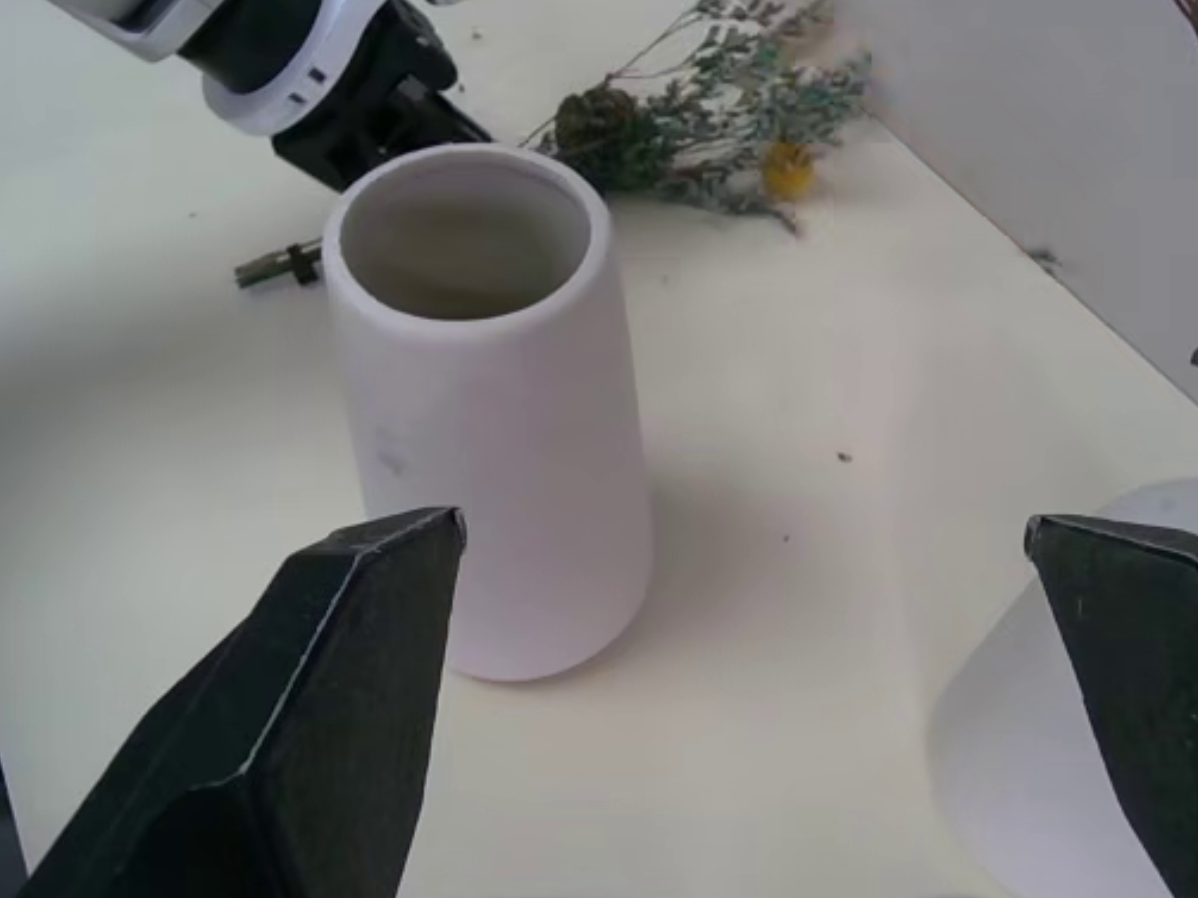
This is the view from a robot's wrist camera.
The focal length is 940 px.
Question: So how far away from us is the vase at pixel [460, 410] in this picture, in mm?
Answer: 188 millimeters

Question: How wide is the vase at pixel [460, 410], for grasping purposes, in mm?
Answer: 63 millimeters

